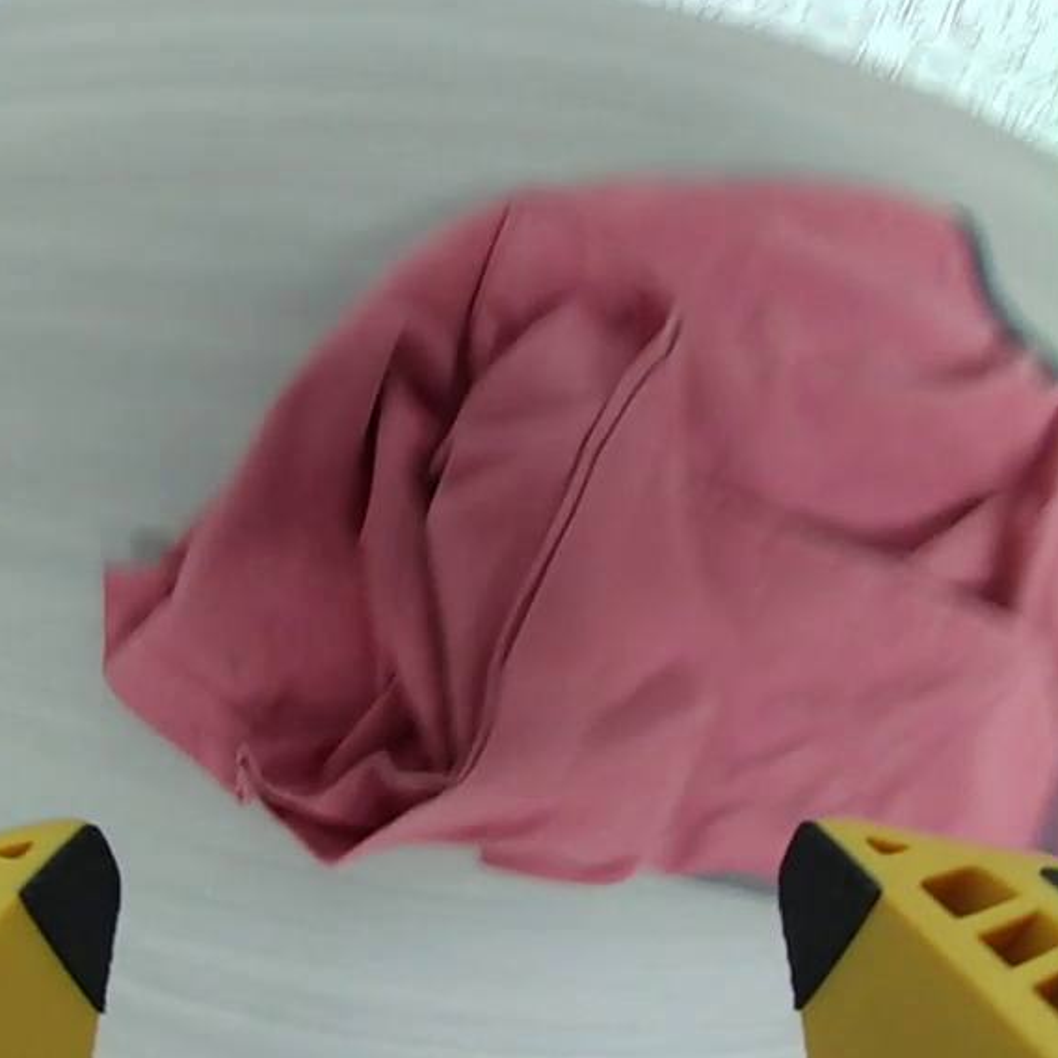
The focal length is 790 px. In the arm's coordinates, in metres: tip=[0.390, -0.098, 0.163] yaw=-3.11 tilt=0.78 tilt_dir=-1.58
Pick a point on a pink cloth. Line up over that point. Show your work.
Pink cloth: pixel (674, 530)
Where the gripper would land: (409, 809)
Gap right in the picture: about 0.091 m
Gap up in the picture: about 0.090 m
Picture right, in the arm's axes = (cos(yaw), sin(yaw)) = (cos(-3.11), sin(-3.11)) = (-1.000, -0.032)
Picture up, in the arm's axes = (-sin(yaw), cos(yaw)) = (0.032, -1.000)
Move = gap right * picture right + gap up * picture up = 0.091 * (-1.000, -0.032) + 0.090 * (0.032, -1.000) = (-0.088, -0.093) m
New position = tip + move = (0.390, -0.098) + (-0.088, -0.093) = (0.302, -0.191) m
Length of the move = sqrt((-0.088)^2 + (-0.093)^2) = 0.128 m
Lined up before moving (within 0.02 m)? 0.128 >= 0.02, so no
